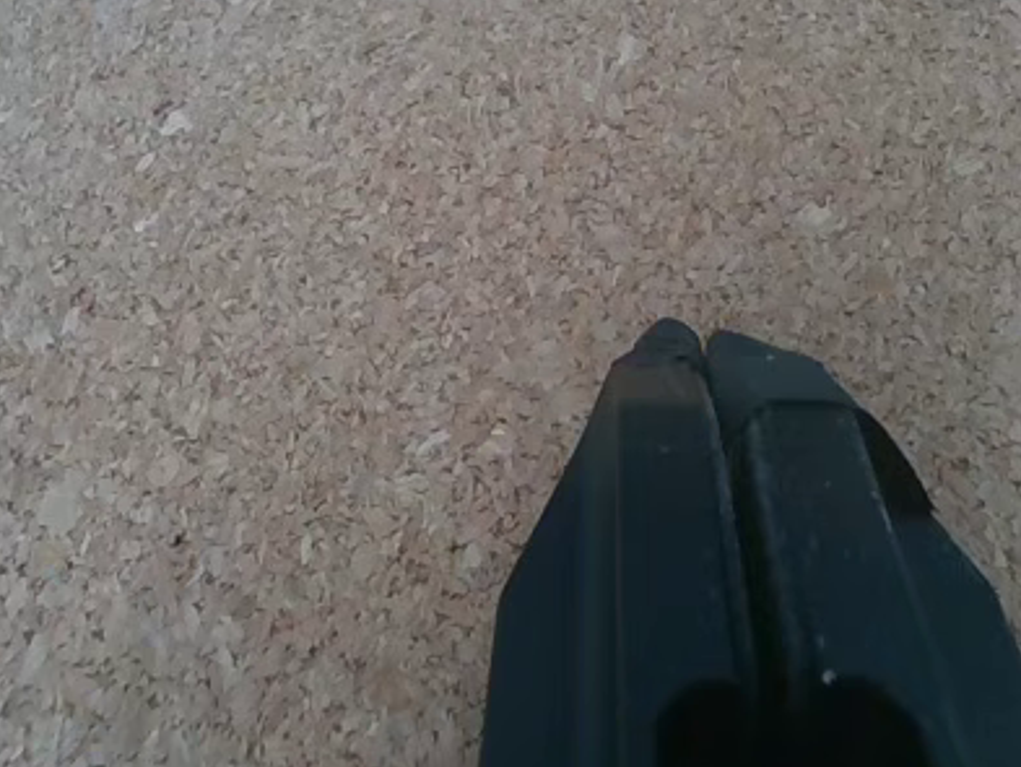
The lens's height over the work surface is 10 cm.
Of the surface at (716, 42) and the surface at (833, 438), the surface at (833, 438) is higher.
